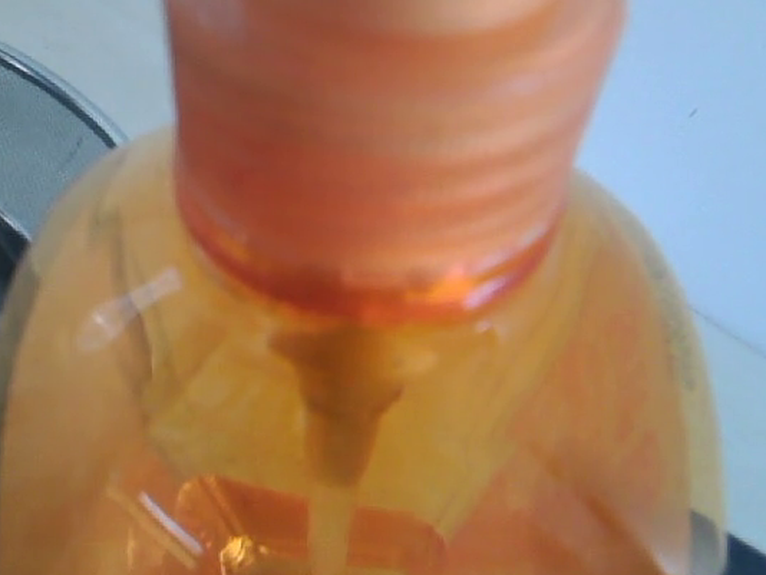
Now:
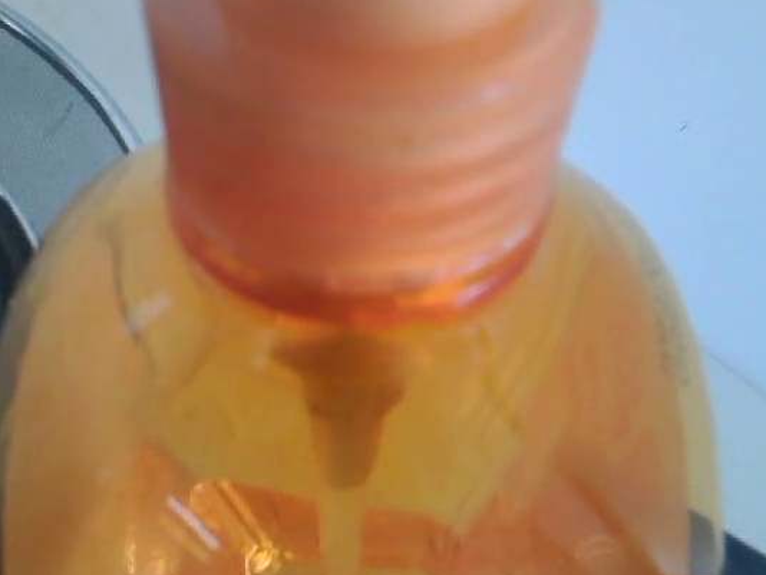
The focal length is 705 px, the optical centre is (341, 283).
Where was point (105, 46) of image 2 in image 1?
[112, 77]
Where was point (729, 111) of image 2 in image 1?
[738, 92]
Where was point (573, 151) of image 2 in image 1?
[582, 144]
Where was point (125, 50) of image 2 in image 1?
[132, 80]
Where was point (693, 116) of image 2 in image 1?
[702, 100]
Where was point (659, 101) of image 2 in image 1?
[665, 87]
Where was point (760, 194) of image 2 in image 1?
out of view
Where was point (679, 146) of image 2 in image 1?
[690, 132]
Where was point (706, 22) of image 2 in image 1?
[707, 5]
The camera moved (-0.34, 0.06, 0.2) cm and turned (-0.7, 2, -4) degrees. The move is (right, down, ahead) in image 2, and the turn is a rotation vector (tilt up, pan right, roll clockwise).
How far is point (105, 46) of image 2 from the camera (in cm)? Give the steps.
In image 1: (112, 77)
Lens distortion: small
Corrected for the turn = (112, 77) rotated by (0.7, -2, 4) degrees = (99, 49)
Shift in x = 99 - 105 = -6 px, too small to triangulate
Depth by eye ≈ 34.1 cm
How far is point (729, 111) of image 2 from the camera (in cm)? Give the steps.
In image 1: (738, 92)
Lens distortion: small
Corrected for the turn = (738, 92) rotated by (0.7, -2, 4) degrees = (720, 113)
Shift in x = 720 - 729 = -9 px, too small to triangulate
Depth by eye ≈ 34.3 cm
